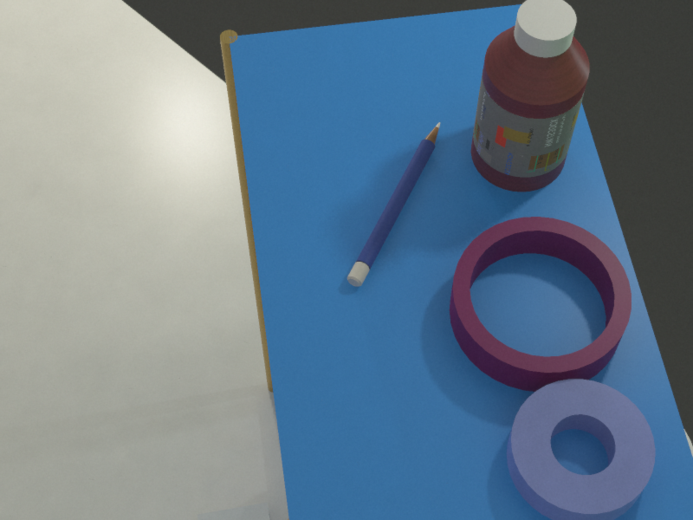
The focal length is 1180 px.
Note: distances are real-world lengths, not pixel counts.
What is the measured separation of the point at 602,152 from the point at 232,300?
122.3 cm

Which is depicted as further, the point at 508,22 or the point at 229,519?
the point at 229,519

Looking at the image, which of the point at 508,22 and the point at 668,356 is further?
the point at 668,356

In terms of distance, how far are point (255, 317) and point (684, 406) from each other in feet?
3.400

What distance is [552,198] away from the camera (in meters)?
0.680

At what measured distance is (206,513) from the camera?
111.1 centimetres

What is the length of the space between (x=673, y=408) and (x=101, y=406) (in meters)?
0.712

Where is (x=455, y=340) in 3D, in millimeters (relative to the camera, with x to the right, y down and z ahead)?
(58, 43, 633)

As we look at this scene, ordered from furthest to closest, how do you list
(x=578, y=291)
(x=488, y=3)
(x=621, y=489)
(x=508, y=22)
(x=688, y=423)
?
(x=488, y=3) → (x=688, y=423) → (x=508, y=22) → (x=578, y=291) → (x=621, y=489)

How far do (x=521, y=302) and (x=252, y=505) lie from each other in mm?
546

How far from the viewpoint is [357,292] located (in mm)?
648

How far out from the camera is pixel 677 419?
0.610 meters

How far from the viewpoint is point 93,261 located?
1.273 metres

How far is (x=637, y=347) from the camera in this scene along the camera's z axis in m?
0.631

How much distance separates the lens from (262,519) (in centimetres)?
110.8

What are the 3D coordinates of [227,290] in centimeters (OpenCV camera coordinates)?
(-12.7, 3.3, 125.4)

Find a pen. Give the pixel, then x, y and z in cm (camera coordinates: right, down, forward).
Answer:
[392,210], at (2.6, -2.8, 66.5)

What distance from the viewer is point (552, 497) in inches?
22.39
